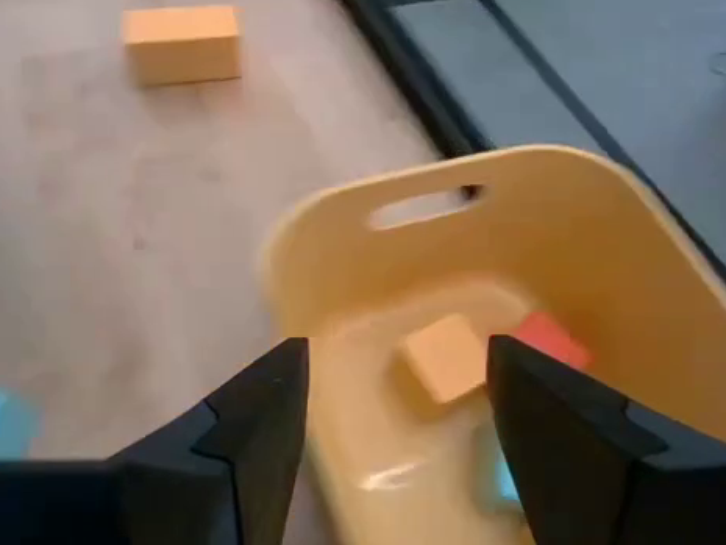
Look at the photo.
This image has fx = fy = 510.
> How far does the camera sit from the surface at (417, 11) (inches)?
That's 73.7 inches.
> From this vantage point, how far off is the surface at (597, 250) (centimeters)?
The surface at (597, 250) sits about 20.5 centimeters away.
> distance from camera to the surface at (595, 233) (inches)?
8.0 inches.
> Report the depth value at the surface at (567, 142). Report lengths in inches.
Maybe 64.0 inches.
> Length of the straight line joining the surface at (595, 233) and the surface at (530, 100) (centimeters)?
Best guess: 166.4 centimeters.
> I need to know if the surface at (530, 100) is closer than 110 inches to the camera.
yes
